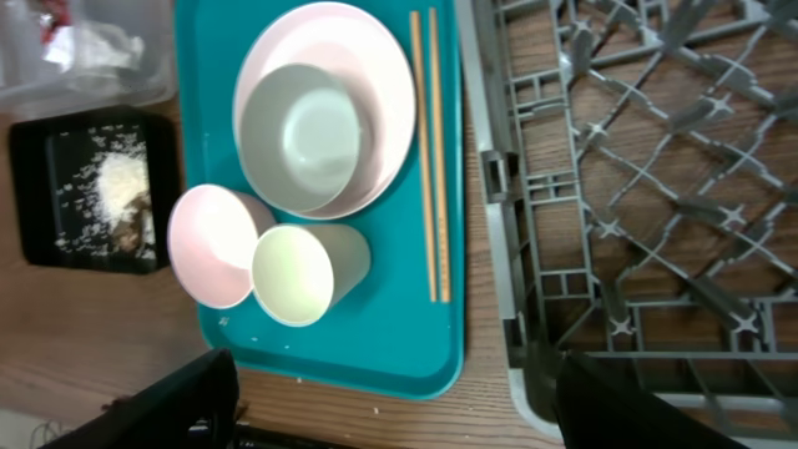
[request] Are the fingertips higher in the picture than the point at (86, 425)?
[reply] yes
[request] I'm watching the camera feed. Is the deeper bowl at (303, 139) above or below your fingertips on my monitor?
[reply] above
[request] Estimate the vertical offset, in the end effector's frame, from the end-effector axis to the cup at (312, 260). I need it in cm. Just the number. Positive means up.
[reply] -9.0
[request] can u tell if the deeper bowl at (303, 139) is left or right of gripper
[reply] left
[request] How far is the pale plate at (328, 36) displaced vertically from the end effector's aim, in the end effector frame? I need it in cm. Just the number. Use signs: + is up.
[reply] +7.3
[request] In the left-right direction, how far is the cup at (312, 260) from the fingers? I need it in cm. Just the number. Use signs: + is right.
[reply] -6.8
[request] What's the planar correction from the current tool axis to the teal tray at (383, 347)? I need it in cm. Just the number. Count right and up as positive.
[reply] -1.3, -19.0
